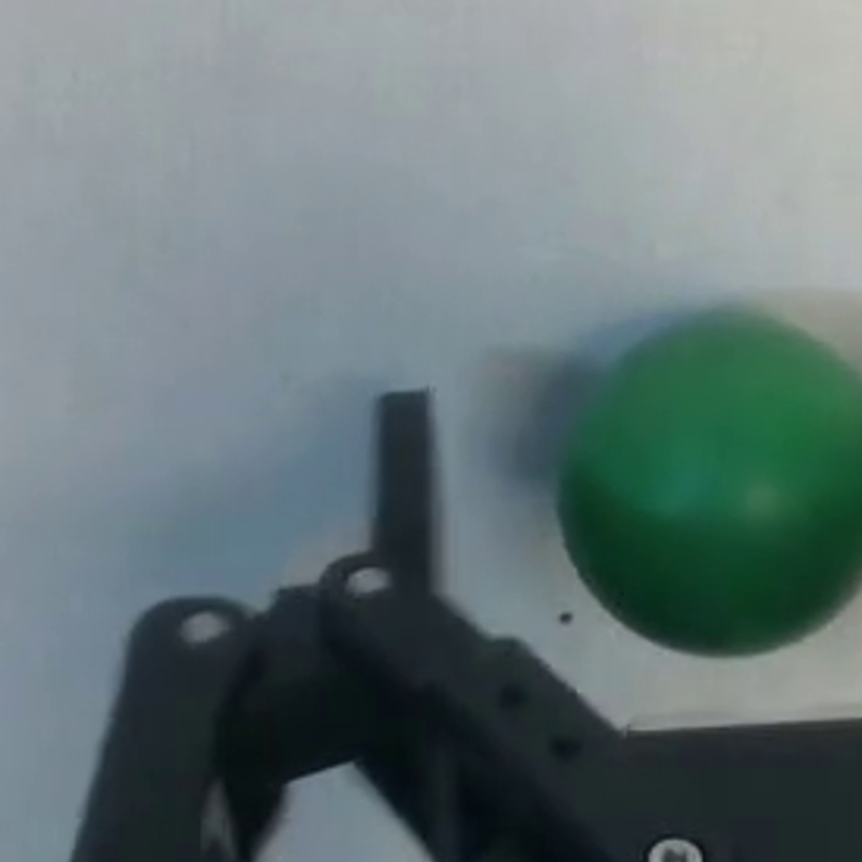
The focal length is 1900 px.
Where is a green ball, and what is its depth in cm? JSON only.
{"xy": [725, 481], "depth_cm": 23.0}
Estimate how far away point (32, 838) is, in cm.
34.6
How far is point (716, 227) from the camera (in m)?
0.248
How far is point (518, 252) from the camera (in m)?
0.253
